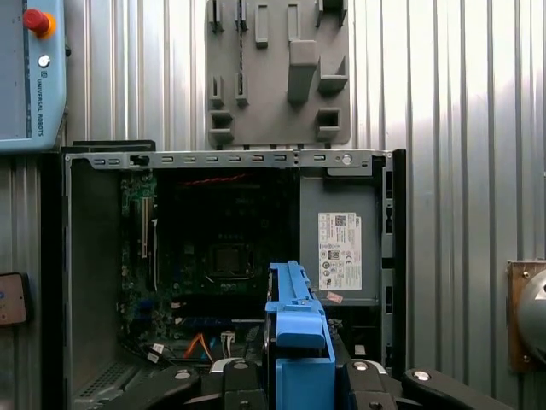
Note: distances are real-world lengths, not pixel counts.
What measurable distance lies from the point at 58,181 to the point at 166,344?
0.265 meters

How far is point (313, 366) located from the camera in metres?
0.120

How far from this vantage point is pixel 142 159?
1.071 ft

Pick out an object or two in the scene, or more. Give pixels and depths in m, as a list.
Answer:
- control pendant [29, 78]: 0.471 m
- disk [298, 333]: 0.122 m

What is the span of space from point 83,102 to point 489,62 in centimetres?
60.6

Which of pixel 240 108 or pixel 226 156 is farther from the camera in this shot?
pixel 240 108

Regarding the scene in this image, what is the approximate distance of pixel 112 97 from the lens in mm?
504

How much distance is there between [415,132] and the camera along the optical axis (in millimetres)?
490

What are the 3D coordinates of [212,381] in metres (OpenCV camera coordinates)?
(-0.020, 0.057, 0.111)

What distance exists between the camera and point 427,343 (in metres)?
0.489

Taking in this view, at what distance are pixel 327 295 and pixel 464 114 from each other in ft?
1.152

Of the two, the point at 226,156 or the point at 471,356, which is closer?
the point at 226,156

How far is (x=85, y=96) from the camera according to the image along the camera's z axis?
0.506m

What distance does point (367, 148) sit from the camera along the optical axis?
0.492m

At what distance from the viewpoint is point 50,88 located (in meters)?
0.465

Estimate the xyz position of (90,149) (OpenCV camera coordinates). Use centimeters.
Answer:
(-19.1, -6.2, 35.1)

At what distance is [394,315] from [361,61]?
14.20 inches
